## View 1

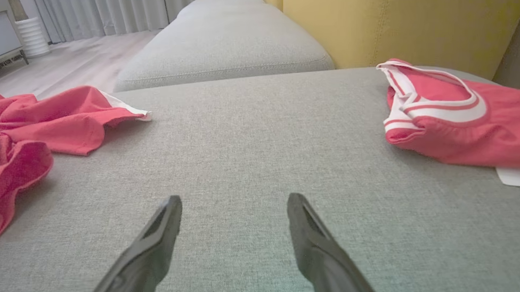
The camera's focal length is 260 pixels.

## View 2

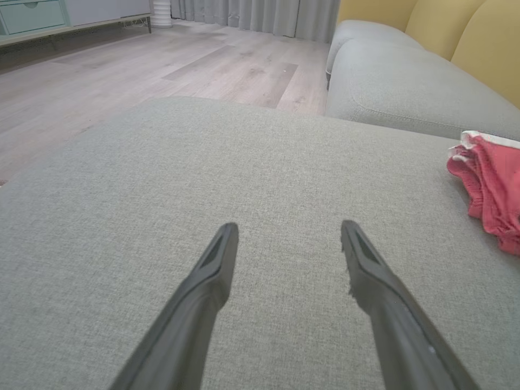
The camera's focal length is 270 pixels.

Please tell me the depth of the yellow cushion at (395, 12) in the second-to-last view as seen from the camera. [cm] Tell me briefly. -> Around 55.7 cm.
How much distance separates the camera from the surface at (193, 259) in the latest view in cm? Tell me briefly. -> 20.5 cm.
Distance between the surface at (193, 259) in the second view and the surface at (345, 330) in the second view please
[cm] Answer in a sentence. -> That's roughly 12.1 cm.
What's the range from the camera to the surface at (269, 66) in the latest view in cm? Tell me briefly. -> Around 216.9 cm.
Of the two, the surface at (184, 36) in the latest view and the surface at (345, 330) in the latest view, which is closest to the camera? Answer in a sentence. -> It looks like the surface at (345, 330) in the latest view is nearer.
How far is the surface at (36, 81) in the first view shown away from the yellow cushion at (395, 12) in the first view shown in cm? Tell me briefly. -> approx 250.6 cm
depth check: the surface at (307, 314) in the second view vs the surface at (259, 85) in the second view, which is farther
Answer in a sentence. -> The surface at (259, 85) in the second view sits farther back.
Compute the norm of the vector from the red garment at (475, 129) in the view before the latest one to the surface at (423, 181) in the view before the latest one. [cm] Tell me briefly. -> Somewhere around 6.1 cm.
